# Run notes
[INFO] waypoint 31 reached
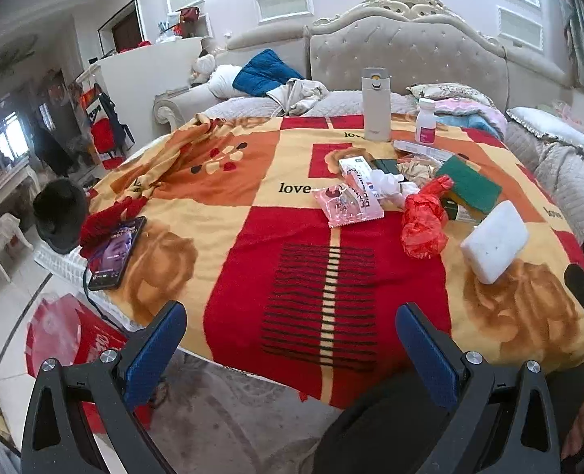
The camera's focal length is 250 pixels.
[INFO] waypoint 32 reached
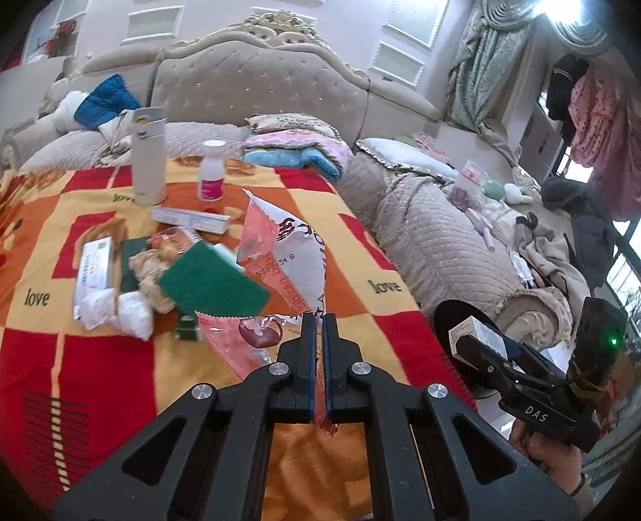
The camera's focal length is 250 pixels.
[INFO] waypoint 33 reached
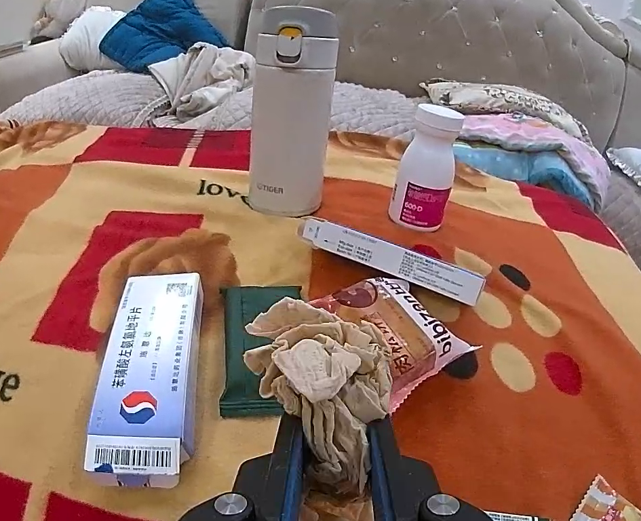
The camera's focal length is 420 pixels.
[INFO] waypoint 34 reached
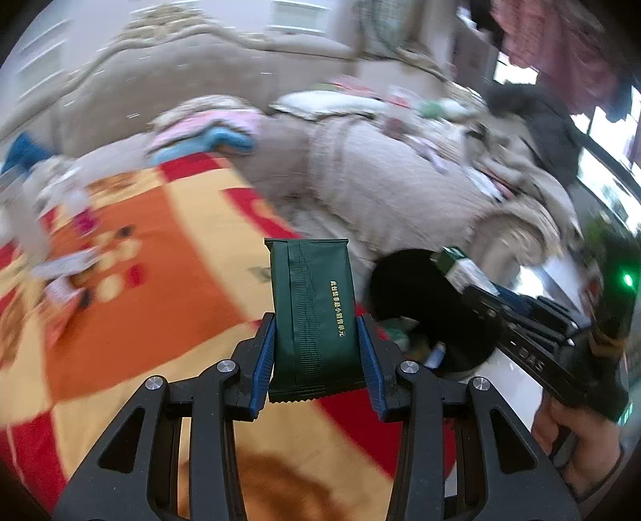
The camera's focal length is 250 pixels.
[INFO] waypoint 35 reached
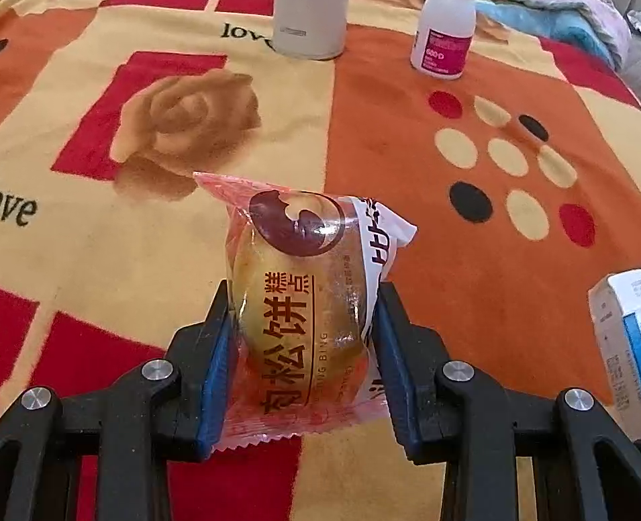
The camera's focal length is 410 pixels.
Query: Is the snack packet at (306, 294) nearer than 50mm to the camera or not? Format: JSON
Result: {"result": false}
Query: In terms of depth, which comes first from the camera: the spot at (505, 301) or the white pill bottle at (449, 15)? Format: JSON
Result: {"result": "spot at (505, 301)"}
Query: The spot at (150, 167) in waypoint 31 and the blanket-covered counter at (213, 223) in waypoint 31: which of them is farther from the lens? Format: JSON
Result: {"result": "spot at (150, 167) in waypoint 31"}
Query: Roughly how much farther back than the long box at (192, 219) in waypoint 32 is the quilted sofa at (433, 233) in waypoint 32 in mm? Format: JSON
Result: {"result_mm": 690}
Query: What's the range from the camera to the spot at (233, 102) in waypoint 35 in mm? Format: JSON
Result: {"result_mm": 273}
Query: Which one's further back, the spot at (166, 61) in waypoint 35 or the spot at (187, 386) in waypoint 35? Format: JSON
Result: {"result": "spot at (166, 61) in waypoint 35"}
